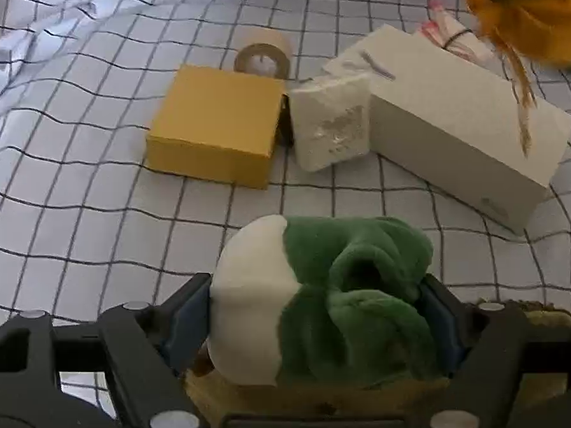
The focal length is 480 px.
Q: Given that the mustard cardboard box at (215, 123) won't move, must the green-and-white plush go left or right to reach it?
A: left
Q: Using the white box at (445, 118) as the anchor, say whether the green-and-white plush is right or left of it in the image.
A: left
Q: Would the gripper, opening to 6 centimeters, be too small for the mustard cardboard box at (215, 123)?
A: yes
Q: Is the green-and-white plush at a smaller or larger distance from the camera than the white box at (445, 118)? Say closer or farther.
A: closer
